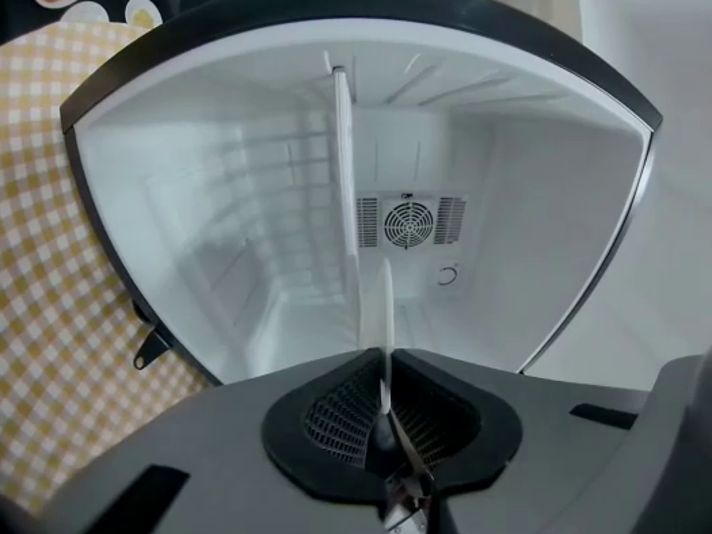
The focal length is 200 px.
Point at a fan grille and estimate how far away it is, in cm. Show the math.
Position in the image: (410, 222)
Opposite edges: (387, 236), (430, 212)
Size in pixels = √((430 − 387)² + (236 − 212)²) = 49 px
Actual size ≈ 8.1 cm
Distance from the camera = focal length × actual size / size in pixels = 200 × 8.1 / 49 = 33.1 cm
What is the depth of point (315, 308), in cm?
39.3
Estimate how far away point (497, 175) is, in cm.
27.4
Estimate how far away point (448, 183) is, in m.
0.30
